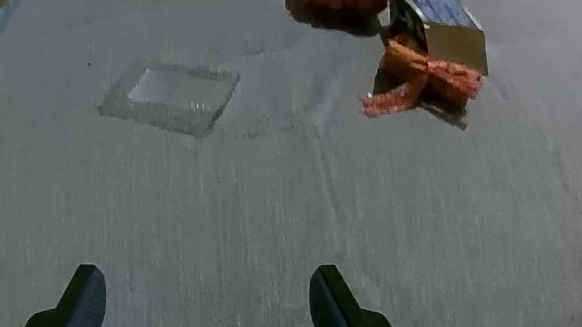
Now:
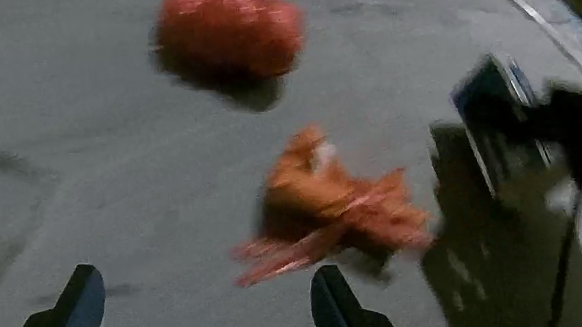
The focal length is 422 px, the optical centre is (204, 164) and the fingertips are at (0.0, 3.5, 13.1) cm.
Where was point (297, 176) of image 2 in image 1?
[397, 45]
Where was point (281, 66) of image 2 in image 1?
[380, 4]
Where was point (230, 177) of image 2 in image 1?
[355, 66]
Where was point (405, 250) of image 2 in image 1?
[471, 100]
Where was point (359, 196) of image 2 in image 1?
[435, 61]
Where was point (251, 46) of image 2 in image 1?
out of view
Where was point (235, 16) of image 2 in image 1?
out of view
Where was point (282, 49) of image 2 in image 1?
out of view
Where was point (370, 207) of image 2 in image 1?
[443, 66]
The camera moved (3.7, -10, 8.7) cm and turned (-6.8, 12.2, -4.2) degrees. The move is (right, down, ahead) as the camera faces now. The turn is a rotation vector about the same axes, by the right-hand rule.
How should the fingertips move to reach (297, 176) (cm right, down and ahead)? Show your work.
Match in image 1: (397, 45)
Lens distortion: too large to triangulate
Depth ≈ 17.2 cm
Right of the camera = (x - centre x) · depth / focal length = (297 - 204) · 17.2 / 422 = 3.8 cm
Down from the camera = (y - centre y) · depth / focal length = (176 - 164) · 17.2 / 422 = 0.5 cm
Offset = (right, down, depth) - fingertips = (3.8, 0.5, 17.2) - (0.0, 3.5, 13.1) = (3.8, -3.0, 4.1) cm
If I closed now, would that point be between the fingertips? no
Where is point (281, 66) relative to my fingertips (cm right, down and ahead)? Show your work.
Match in image 1: (380, 4)
Lens distortion: too large to triangulate
Depth ≈ 20.8 cm
Right of the camera ≈ 3.9 cm
Down from the camera ≈ -5.0 cm
Offset = (right, down, depth) - fingertips = (3.9, -5.0, 20.8) - (0.0, 3.5, 13.1) = (3.9, -8.5, 7.7) cm
If I closed now, would that point be between the fingertips? no
